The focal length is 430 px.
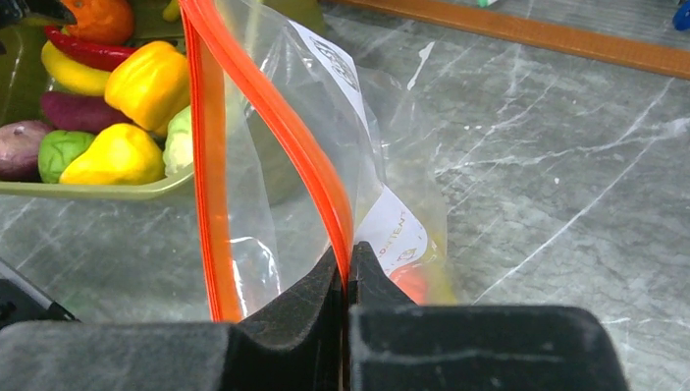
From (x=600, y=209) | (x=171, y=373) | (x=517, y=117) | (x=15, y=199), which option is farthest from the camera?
(x=15, y=199)

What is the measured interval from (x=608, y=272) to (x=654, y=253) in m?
0.04

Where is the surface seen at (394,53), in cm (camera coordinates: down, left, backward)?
(-14.6, -5.1, -43.6)

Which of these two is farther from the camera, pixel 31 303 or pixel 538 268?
pixel 31 303

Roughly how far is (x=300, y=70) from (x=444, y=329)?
0.484 ft

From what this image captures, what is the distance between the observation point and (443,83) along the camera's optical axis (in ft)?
1.36

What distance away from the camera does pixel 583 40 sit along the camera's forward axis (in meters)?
0.36

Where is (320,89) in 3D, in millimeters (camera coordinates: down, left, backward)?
(-42, 9, -170)

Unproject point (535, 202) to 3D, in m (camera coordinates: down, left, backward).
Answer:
(0.006, -0.168, -0.365)

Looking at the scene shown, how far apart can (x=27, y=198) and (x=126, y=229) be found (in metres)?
0.16

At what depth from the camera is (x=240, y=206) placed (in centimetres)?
18.9

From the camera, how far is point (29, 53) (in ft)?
1.68

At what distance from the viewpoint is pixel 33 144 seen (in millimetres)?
450

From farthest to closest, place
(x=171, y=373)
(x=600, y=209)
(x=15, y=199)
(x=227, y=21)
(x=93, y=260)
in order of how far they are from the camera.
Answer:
(x=15, y=199)
(x=93, y=260)
(x=600, y=209)
(x=227, y=21)
(x=171, y=373)

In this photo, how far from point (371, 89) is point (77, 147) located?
29.0 cm

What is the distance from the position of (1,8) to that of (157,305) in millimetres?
293

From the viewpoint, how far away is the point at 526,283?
1.158ft

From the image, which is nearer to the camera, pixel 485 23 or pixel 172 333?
pixel 172 333

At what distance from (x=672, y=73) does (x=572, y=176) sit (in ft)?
0.39

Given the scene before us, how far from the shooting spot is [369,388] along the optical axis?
2.9cm

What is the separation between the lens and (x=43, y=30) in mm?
521

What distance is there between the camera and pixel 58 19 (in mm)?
411

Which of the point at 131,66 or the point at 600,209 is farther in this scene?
the point at 131,66
